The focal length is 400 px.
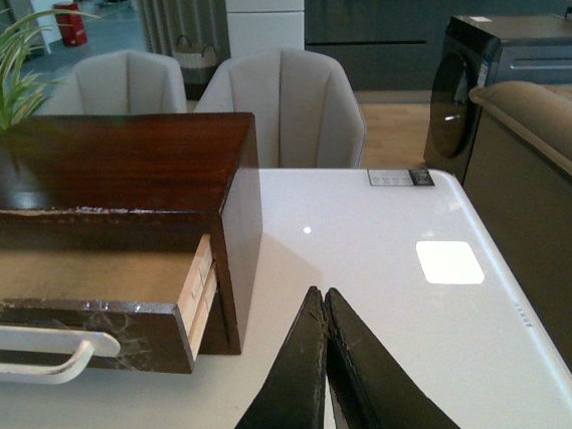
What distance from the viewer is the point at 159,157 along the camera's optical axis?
1.541 ft

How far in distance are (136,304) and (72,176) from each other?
21.1 centimetres

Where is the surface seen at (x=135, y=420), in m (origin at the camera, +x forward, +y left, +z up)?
(0.431, 0.163, -0.222)

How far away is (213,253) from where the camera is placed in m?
0.396

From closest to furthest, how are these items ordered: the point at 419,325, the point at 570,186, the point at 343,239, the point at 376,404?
the point at 376,404, the point at 419,325, the point at 343,239, the point at 570,186

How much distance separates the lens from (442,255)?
66.4cm

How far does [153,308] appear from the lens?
0.970ft

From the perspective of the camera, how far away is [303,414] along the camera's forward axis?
0.202ft

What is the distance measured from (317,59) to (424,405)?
46.47 inches

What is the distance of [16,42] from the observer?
0.739 m

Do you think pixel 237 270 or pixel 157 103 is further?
pixel 157 103

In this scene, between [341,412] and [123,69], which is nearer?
[341,412]

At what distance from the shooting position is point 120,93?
123.0cm

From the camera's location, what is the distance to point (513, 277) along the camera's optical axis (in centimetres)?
62.1

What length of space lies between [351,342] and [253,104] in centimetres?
118.5

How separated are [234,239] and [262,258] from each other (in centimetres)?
23.8

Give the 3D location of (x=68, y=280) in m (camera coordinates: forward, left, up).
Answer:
(0.423, 0.230, -0.070)

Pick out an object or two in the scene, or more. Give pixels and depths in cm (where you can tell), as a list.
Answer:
- drawer (99, 297)
- small grey card (399, 176): 87.5 cm
